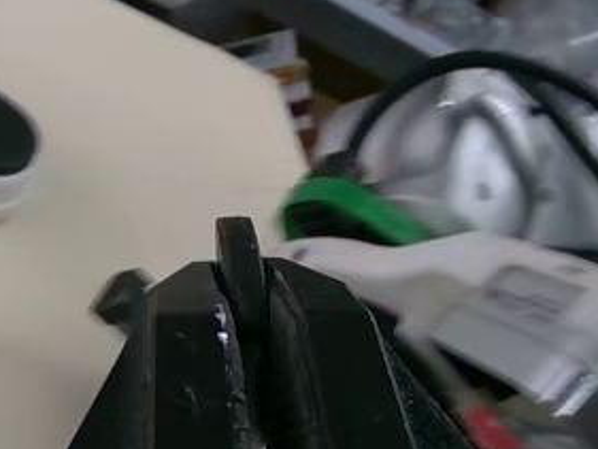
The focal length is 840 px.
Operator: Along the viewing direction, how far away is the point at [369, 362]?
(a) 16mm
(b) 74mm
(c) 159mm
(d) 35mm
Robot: (b)
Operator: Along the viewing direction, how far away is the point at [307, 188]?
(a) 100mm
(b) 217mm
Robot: (b)
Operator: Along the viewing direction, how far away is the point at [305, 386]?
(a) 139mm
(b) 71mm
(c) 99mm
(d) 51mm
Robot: (b)
